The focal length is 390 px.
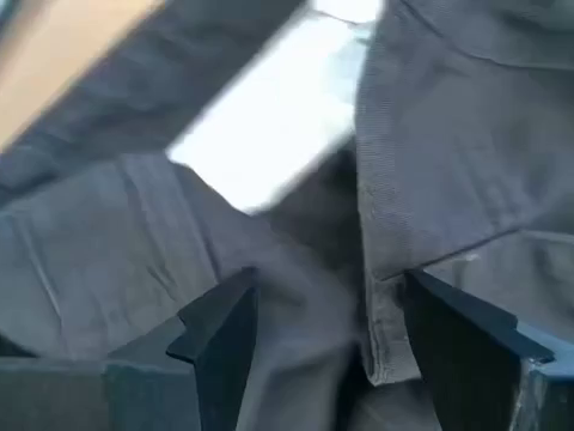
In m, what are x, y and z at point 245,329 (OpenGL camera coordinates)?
(-0.010, -0.027, -0.091)

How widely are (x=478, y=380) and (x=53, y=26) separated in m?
0.288

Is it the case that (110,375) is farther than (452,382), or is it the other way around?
(452,382)

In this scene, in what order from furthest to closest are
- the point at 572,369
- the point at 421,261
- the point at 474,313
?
the point at 421,261
the point at 474,313
the point at 572,369

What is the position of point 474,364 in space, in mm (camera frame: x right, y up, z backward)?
(33, -26, -68)

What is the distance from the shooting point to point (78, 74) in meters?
0.237

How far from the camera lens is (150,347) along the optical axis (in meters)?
0.063

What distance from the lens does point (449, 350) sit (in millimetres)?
77

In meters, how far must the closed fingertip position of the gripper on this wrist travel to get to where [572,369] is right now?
0.063

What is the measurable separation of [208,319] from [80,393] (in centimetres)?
3.8

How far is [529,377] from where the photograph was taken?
5.5 centimetres

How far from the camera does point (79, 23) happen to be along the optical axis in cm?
23.7

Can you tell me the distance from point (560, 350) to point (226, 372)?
0.193ft

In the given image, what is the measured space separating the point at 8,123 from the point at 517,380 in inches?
11.62

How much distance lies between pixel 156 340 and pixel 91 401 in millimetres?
30

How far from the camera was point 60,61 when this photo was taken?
0.786 ft

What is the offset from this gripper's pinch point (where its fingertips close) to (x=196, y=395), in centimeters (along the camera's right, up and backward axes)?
(-2.3, -0.8, 4.9)

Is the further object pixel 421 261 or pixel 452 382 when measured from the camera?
pixel 421 261

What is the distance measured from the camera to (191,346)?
0.206 ft

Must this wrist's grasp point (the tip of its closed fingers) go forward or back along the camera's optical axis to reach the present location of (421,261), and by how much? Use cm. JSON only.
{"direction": "forward", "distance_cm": 4.3}

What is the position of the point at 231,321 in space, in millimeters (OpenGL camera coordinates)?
(-11, -21, -78)

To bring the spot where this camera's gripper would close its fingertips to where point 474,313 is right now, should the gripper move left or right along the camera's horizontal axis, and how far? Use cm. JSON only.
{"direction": "right", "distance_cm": 2.7}

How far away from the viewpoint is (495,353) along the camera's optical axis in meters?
0.062

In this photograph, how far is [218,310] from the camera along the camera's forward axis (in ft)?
0.252

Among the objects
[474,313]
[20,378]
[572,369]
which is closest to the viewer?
[20,378]

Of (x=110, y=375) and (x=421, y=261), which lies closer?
(x=110, y=375)

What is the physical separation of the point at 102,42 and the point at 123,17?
20 millimetres
